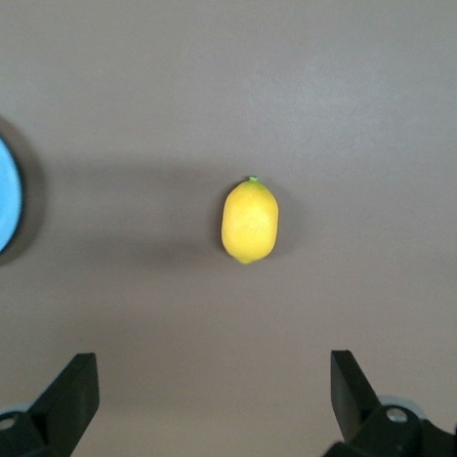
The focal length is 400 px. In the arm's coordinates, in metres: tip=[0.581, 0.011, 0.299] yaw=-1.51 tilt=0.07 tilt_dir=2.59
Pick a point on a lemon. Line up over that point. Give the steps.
Lemon: at (249, 231)
Spot straight below the gripper: (238, 227)
Offset right in the image ≈ 0.011 m
Offset up in the image ≈ -0.003 m
Image right, in the arm's axes = (cos(yaw), sin(yaw)) = (cos(-1.51), sin(-1.51)) = (0.061, -0.998)
Image up, in the arm's axes = (-sin(yaw), cos(yaw)) = (0.998, 0.061)
Move = offset right × image right + offset up × image up = 0.011 × (0.061, -0.998) + (-0.003) × (0.998, 0.061) = (-0.002, -0.011) m
Target = tip + move = (0.581, 0.011) + (-0.002, -0.011) = (0.579, 0.000) m
Length of the move = √((-0.002)² + (-0.011)²) = 0.011 m
Lined up already (within 0.02 m)? 0.011 < 0.02, so yes
